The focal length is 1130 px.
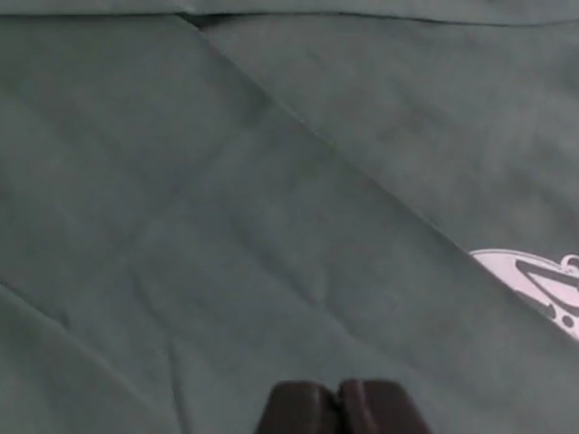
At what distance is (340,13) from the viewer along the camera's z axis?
0.410 meters

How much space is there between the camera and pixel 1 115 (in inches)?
14.12

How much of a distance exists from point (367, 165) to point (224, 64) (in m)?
0.060

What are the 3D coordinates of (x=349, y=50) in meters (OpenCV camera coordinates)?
(0.021, -0.060, 0.403)

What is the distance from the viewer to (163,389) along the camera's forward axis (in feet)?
1.075

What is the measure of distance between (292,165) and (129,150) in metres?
0.053

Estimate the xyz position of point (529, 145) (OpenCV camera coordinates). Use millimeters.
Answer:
(85, -25, 398)

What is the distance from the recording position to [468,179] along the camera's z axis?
386 mm

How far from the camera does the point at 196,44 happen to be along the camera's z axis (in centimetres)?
38.9

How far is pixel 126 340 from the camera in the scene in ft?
1.091

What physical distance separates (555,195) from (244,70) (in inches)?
4.56

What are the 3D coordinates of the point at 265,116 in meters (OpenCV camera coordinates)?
(-0.008, -0.034, 0.381)

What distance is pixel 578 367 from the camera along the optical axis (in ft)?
1.176

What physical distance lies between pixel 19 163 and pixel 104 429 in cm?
8.9

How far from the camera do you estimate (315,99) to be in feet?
1.278

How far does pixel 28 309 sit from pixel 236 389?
6.5 cm

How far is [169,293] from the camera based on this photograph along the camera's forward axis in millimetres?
342

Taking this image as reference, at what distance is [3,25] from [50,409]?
0.436ft
